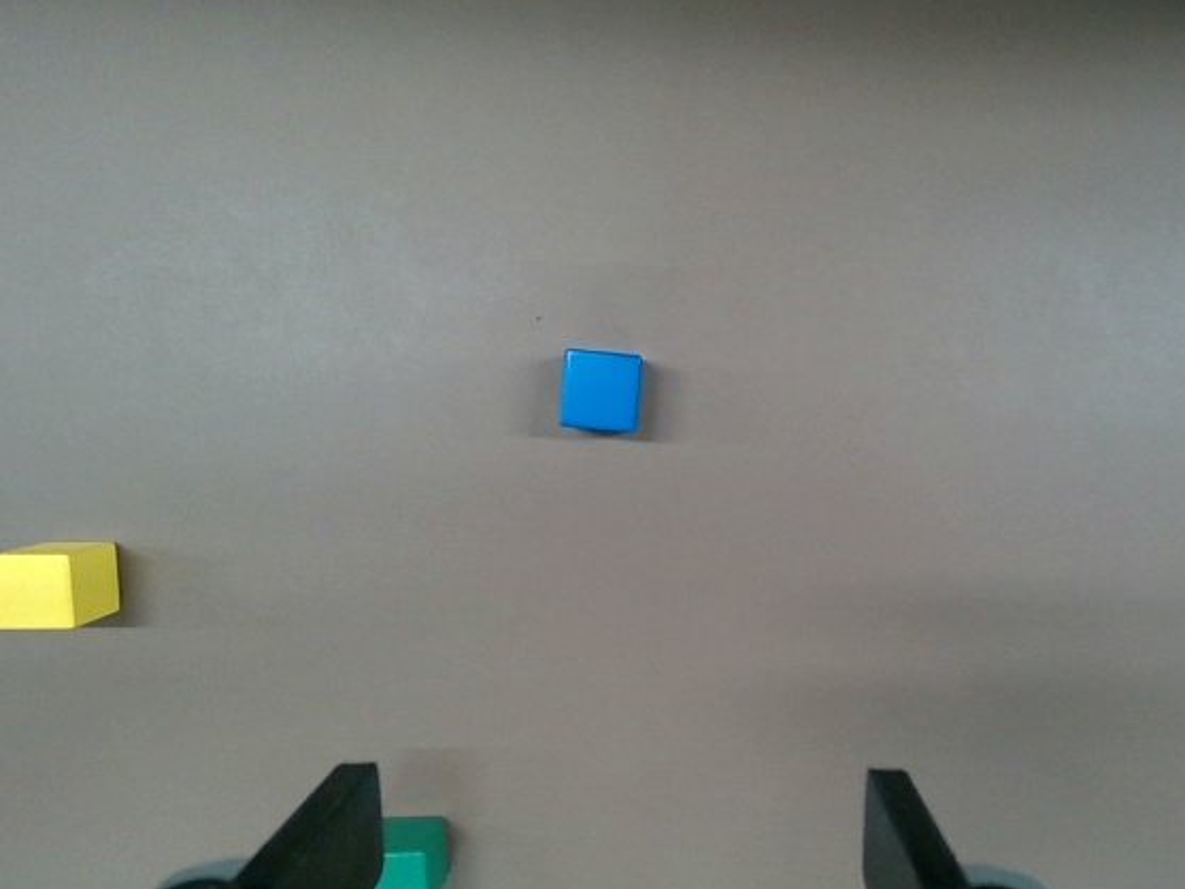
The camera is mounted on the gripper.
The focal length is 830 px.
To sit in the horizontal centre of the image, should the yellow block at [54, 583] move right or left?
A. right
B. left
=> A. right
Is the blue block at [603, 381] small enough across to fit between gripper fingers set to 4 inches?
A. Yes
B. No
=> A. Yes
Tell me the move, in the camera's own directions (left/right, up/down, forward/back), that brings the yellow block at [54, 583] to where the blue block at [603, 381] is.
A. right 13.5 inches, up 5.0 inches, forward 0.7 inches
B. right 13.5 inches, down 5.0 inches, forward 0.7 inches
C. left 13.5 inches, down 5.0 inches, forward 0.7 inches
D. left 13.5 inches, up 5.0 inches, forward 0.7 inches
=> A. right 13.5 inches, up 5.0 inches, forward 0.7 inches
